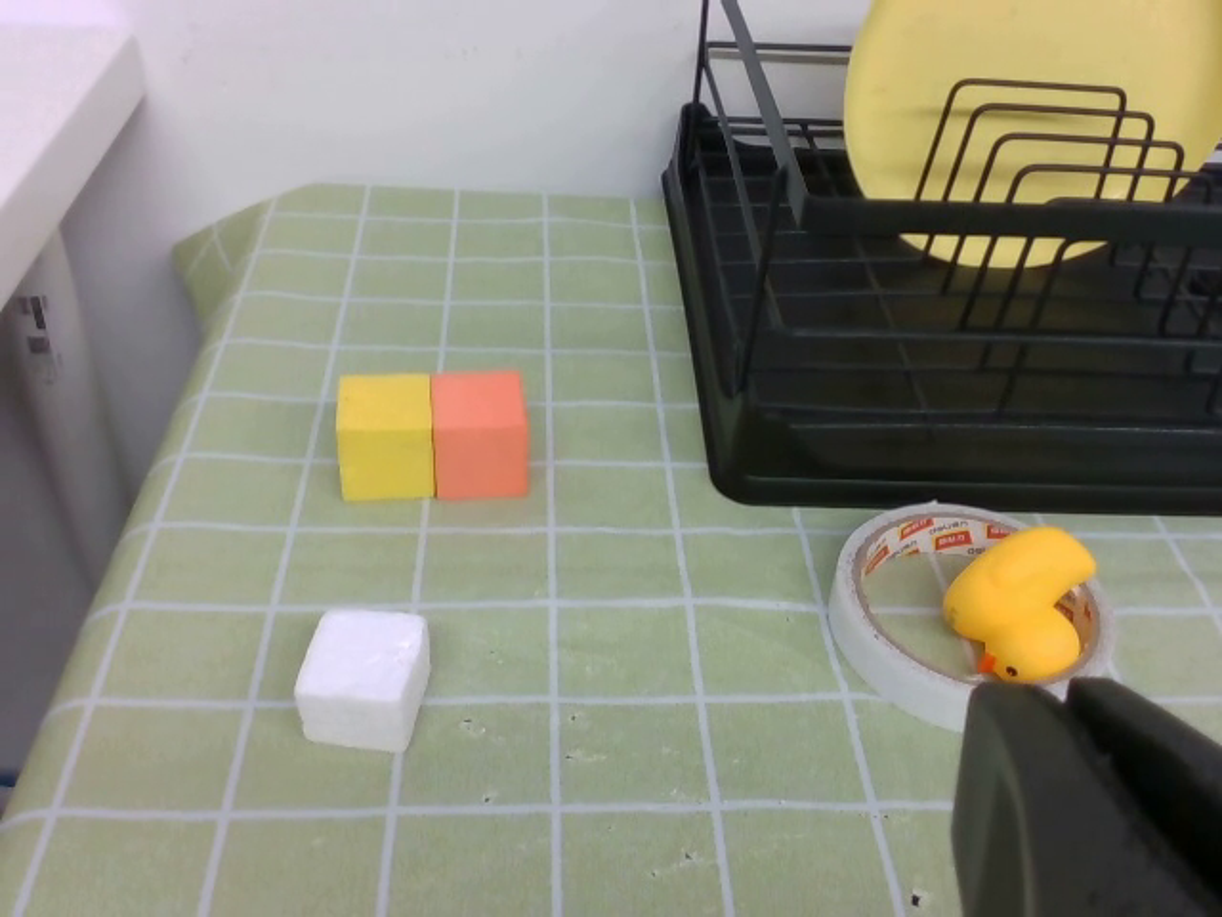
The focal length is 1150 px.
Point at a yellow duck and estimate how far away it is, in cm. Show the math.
Pixel: (1020, 600)
Opposite edges: (978, 645), (1094, 564)
Apparent span = sqrt((1094 - 978)^2 + (645 - 564)^2) = 141 px
True span ≈ 4.9 cm
Distance = focal length * true span / apparent span = 1150 * 4.9 / 141 = 40.0 cm
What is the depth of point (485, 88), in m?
0.689
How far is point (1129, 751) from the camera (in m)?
0.095
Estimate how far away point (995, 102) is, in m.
0.585
